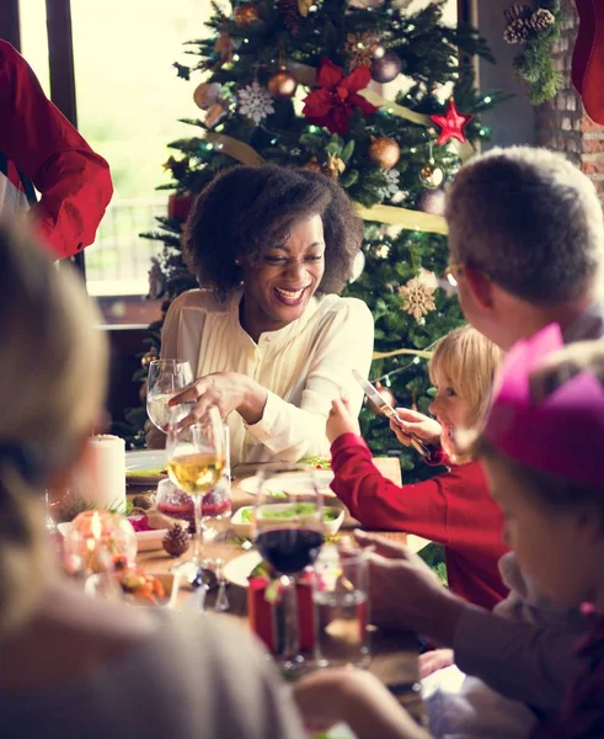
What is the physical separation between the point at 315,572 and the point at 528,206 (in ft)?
2.21

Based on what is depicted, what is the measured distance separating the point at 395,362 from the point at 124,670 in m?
3.39

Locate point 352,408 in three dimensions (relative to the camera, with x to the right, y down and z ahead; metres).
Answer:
(0.13, 0.10, 2.76)

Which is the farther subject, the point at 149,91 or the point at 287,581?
the point at 149,91

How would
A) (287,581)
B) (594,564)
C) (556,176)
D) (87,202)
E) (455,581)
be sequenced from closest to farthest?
(594,564) < (287,581) < (556,176) < (455,581) < (87,202)

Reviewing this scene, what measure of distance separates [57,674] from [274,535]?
611mm

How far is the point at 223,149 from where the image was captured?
400 centimetres

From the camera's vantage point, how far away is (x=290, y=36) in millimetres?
3943

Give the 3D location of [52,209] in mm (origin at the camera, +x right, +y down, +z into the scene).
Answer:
(-698, -445, 3031)

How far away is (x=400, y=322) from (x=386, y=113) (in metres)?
0.77

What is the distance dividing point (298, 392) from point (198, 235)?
2.01 feet

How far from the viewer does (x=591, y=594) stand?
3.81 feet

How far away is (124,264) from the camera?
5922mm

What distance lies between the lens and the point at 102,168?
3189mm

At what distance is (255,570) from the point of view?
1.56m

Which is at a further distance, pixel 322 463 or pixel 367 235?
pixel 367 235

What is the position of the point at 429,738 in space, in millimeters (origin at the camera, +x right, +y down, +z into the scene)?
(130, 373, 1100)

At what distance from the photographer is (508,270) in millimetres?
1672

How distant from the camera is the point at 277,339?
2.93 meters

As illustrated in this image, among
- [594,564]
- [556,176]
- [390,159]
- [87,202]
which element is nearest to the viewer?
[594,564]

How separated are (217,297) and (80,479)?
1171 mm

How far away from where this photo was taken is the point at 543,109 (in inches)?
185

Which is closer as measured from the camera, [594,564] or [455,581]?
[594,564]
